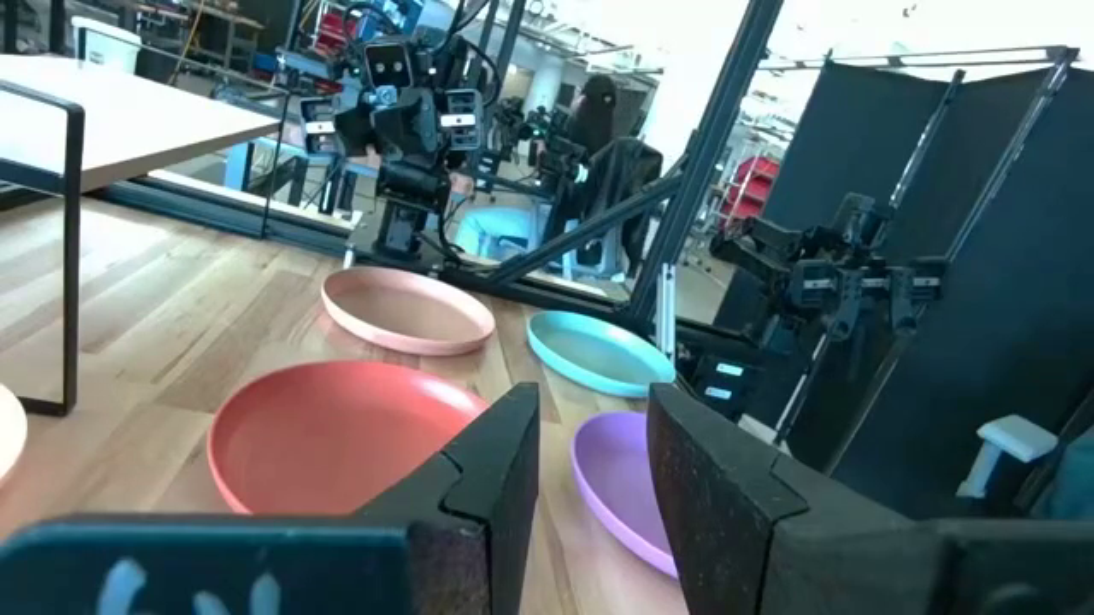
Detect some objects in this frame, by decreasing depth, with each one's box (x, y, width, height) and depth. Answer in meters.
1. turquoise plate: [528, 311, 147, 87]; 0.695 m
2. pink plate: [321, 266, 175, 89]; 0.616 m
3. purple plate: [571, 412, 106, 165]; 0.468 m
4. red plate: [207, 360, 280, 154]; 0.368 m

